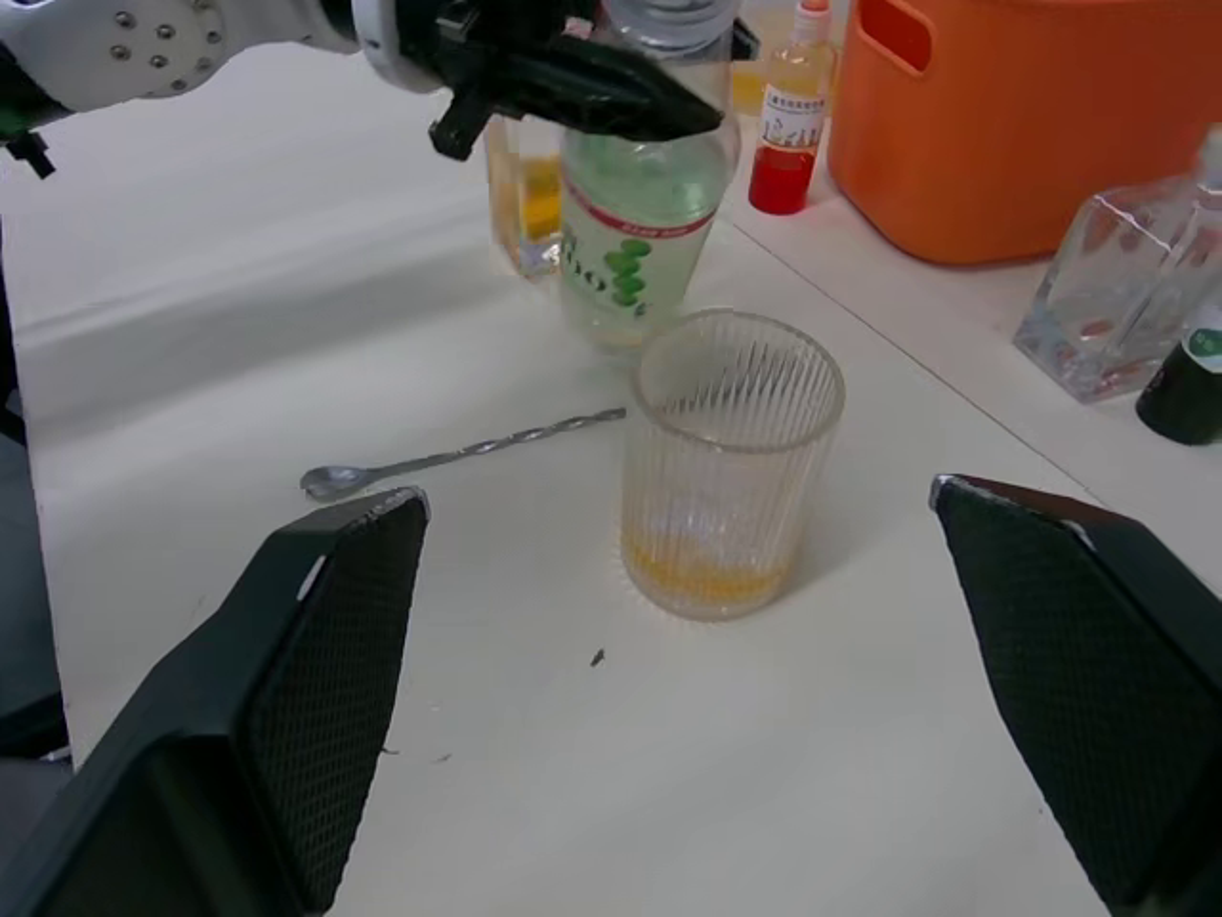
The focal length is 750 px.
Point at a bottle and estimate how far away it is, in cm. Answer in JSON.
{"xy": [799, 75], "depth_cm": 43.0}
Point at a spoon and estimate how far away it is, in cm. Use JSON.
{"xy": [329, 482], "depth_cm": 31.9}
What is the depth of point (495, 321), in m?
0.400
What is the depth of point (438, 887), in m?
0.218
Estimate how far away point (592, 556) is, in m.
0.303
